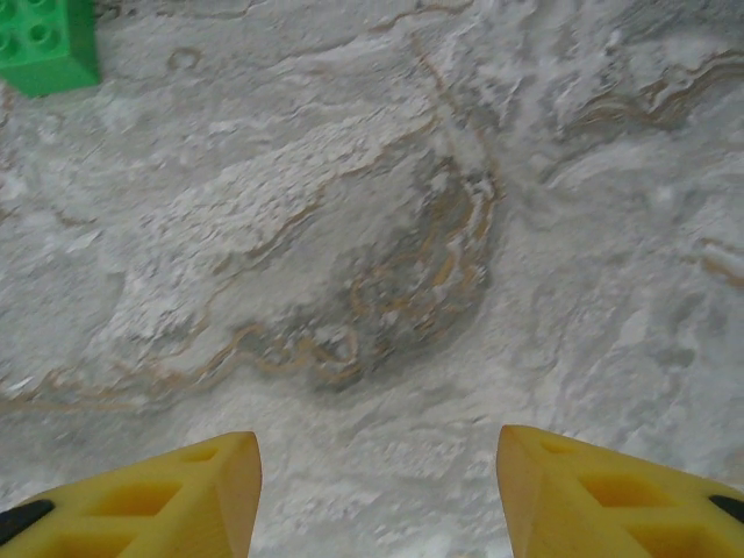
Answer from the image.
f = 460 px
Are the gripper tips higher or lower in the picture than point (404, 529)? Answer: Higher
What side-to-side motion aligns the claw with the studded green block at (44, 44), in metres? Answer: Left by 0.125 metres
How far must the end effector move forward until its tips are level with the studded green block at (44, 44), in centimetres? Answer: 12.3 centimetres
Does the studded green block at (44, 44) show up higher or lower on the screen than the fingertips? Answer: Higher
